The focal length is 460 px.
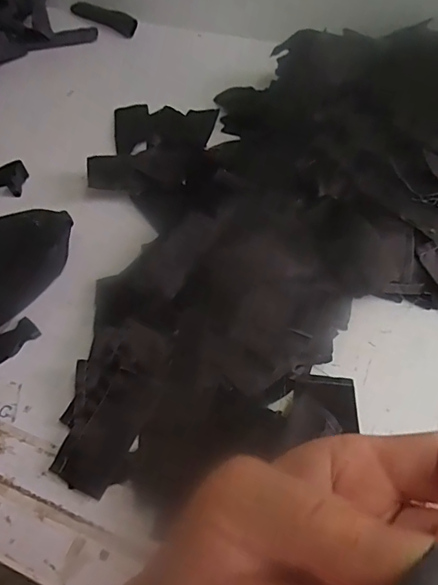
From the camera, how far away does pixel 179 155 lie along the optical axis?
2.069 ft

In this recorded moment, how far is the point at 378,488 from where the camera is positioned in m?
0.13

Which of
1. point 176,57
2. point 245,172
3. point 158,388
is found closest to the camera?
point 158,388

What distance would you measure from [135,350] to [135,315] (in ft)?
0.14

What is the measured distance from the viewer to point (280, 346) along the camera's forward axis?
1.449 ft

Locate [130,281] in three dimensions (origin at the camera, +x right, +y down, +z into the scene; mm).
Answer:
(-95, -12, 496)

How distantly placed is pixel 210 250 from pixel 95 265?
0.14 m

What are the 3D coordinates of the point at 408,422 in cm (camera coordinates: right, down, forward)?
(17.1, 11.7, 41.3)

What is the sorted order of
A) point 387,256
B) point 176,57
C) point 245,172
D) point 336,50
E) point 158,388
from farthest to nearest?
1. point 176,57
2. point 336,50
3. point 245,172
4. point 387,256
5. point 158,388

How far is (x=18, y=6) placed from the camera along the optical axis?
904mm

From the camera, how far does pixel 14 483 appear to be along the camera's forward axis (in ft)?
1.31

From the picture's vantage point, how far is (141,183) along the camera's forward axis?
0.59 meters

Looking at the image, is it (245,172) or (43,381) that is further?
(245,172)

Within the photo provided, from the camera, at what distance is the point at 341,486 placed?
0.443 feet

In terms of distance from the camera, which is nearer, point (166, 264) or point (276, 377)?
point (276, 377)

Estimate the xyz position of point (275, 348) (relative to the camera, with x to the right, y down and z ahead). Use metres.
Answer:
(0.054, 0.053, 0.441)

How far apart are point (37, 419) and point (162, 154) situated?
380 millimetres

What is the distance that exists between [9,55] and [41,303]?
0.57 metres

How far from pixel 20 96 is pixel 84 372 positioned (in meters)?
0.57

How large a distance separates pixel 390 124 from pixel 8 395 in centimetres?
52.0

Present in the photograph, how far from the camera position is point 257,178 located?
20.99 inches

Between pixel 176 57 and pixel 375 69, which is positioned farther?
pixel 176 57

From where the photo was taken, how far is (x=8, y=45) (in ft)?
2.77
